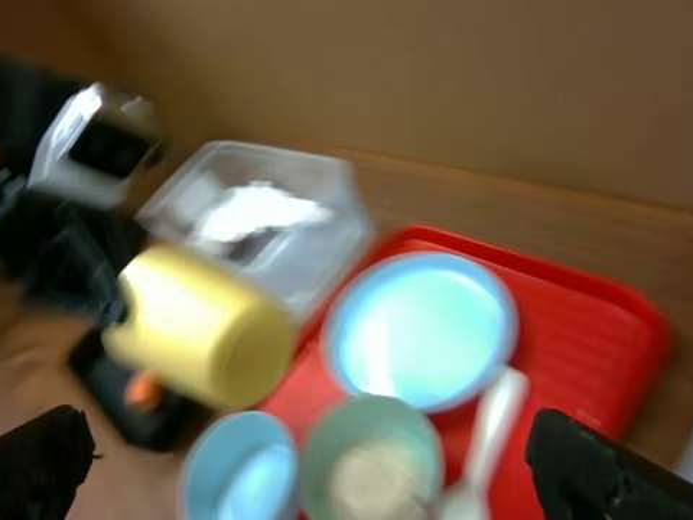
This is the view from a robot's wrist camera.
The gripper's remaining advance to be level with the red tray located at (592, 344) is 0.261 metres.
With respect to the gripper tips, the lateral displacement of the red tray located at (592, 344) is 0.242 metres right.
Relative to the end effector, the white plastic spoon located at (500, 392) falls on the right.
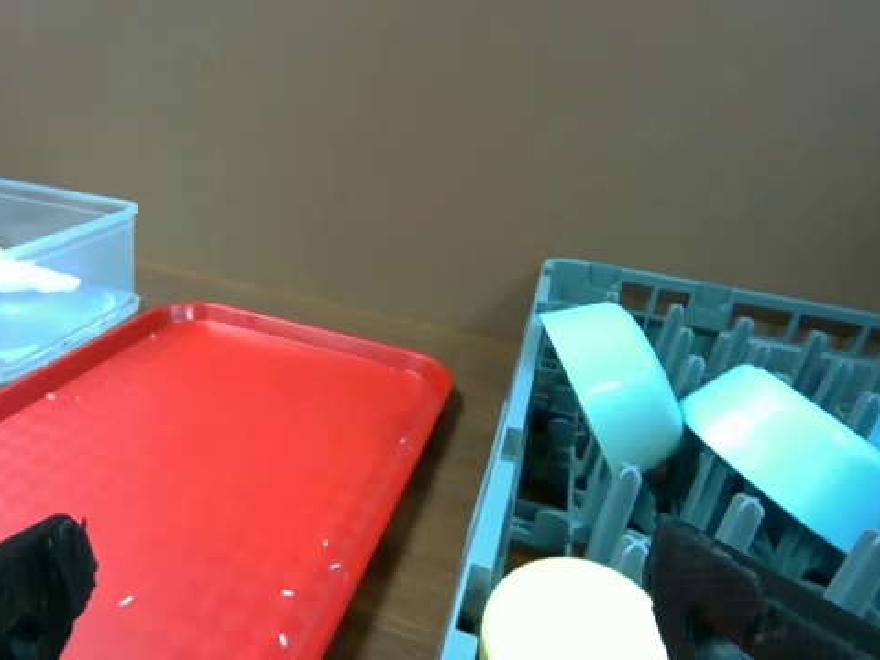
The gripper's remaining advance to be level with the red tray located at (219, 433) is 0.290 metres.
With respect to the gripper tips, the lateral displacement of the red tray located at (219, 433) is 0.109 metres left.
